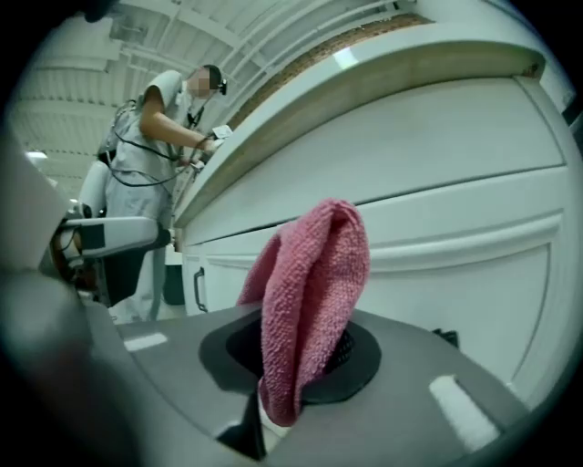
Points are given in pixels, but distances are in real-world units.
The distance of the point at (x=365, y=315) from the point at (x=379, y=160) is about 4.3 inches.
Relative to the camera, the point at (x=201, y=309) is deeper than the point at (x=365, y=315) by 8.9 inches.
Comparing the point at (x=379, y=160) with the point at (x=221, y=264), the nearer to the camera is the point at (x=379, y=160).
